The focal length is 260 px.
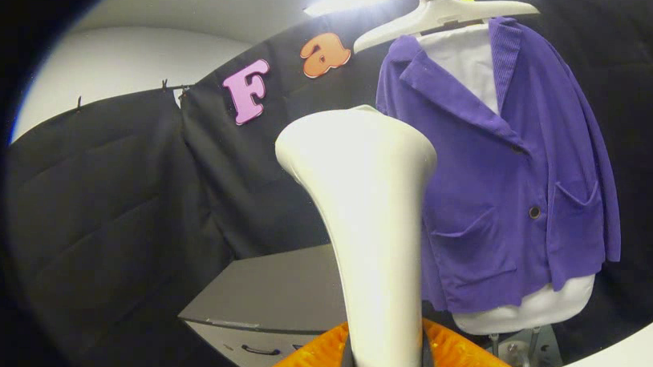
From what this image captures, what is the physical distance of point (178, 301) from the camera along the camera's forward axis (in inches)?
37.97

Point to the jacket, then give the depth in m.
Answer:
(504, 175), 0.363 m

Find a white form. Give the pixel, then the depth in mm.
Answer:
[529, 307], 347 mm

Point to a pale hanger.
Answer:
(441, 15)

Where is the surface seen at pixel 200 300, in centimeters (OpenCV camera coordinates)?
(-36.1, 34.1, 58.8)

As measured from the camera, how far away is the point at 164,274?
0.964 meters

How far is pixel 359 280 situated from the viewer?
0.354 ft

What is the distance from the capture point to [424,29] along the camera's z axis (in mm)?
386

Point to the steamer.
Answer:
(373, 232)

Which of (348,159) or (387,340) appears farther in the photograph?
(348,159)

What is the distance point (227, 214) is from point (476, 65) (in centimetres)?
123.9

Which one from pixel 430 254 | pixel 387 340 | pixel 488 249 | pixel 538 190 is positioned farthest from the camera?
pixel 430 254

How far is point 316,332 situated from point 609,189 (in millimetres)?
584

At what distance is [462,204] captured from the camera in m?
0.409

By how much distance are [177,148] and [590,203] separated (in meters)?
1.510

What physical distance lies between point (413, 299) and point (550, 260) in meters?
0.406

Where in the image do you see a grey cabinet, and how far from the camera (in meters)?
(281, 288), 0.512 meters

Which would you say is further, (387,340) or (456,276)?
(456,276)

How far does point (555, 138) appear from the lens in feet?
0.983

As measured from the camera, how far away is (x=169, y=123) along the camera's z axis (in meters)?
1.168

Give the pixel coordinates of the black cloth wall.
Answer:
(112,191)

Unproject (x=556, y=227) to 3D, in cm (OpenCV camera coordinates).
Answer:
(38.0, 7.5, 31.0)

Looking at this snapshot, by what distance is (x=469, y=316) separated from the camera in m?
0.430
